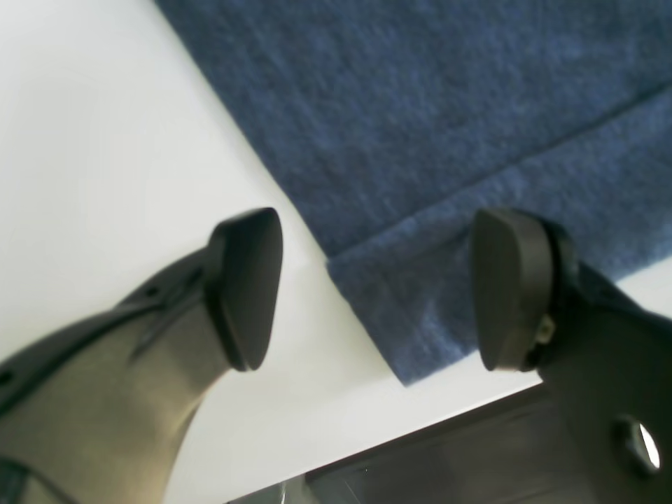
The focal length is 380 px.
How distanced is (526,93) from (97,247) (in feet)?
0.493

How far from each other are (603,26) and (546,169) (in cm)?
4.0

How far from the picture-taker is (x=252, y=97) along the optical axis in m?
0.116

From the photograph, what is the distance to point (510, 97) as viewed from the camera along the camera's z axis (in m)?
0.103

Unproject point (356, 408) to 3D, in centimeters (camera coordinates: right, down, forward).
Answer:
(0.9, 6.1, 14.8)

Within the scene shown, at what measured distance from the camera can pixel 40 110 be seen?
0.131 metres

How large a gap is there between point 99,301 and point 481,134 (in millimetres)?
148

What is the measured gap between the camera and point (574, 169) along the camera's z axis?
0.107 m

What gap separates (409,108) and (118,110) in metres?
0.089

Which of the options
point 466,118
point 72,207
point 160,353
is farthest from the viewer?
point 72,207

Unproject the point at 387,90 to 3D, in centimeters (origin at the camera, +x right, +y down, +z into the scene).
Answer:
(1.5, -4.6, 10.8)

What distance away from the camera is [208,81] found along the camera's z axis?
11.7 centimetres

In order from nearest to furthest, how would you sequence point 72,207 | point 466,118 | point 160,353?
point 160,353
point 466,118
point 72,207

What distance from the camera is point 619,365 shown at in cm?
6.0

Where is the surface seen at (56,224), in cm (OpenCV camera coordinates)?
(-9.6, -1.0, 14.5)

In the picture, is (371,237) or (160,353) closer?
(160,353)

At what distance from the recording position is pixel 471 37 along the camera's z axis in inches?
3.91

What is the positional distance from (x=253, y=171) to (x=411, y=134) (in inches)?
1.98

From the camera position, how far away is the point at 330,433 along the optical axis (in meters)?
0.155

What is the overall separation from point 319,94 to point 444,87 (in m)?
0.036

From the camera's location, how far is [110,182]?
135 mm

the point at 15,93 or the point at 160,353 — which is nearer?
the point at 160,353
